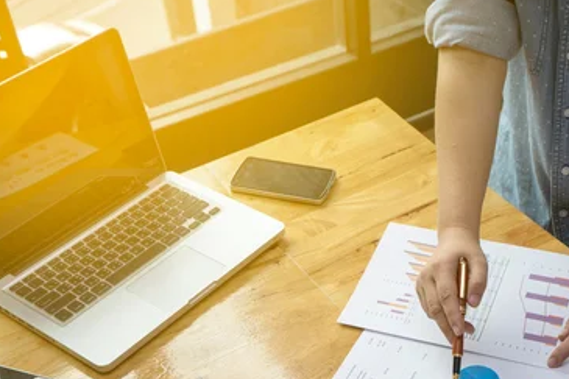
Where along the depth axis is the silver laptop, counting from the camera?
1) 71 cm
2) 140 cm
2
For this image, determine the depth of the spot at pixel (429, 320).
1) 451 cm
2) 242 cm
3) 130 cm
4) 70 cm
3
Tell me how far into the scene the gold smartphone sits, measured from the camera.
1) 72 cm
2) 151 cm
2
